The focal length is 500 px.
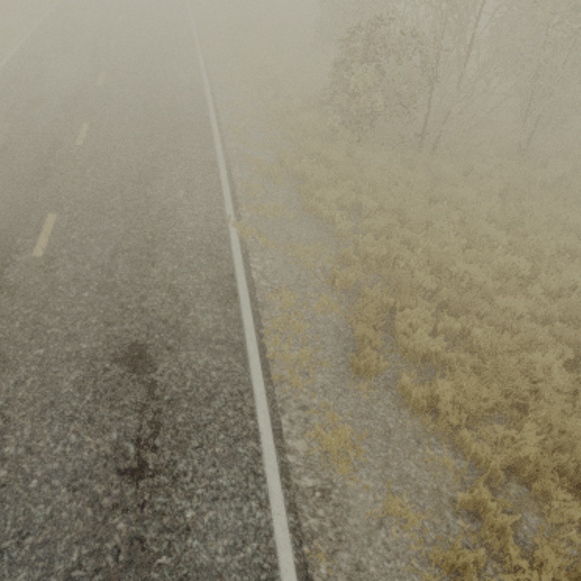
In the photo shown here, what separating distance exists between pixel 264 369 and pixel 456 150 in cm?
1132

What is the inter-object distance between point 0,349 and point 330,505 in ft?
16.1

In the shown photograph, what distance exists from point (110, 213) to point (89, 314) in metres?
3.17

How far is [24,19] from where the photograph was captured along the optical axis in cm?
2269

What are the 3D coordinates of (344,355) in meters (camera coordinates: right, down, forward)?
(0.82, 1.05, 8.15)

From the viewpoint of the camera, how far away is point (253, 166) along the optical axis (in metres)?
13.3

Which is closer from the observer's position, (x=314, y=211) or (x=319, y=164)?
(x=314, y=211)

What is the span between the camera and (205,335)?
302 inches

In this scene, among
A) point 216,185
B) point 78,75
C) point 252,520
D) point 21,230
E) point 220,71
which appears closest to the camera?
point 252,520

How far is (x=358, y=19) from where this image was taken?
65.8ft

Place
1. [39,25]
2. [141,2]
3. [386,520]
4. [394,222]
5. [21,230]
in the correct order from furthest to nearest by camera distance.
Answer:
1. [141,2]
2. [39,25]
3. [394,222]
4. [21,230]
5. [386,520]

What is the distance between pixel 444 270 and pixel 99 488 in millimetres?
7326

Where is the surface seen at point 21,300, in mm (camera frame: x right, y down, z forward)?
(-4276, 162, 7447)

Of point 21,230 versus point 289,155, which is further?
point 289,155

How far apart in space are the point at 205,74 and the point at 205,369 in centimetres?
1523

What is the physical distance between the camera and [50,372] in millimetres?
6465

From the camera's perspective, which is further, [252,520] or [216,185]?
[216,185]

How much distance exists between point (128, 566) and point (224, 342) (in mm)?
3494

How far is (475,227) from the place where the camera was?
11612mm

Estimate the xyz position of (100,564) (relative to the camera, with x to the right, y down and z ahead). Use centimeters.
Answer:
(-191, 275, 474)

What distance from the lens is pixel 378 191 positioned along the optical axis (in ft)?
39.9

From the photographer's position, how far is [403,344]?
8.28 meters

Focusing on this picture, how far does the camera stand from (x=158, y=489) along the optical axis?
18.1ft
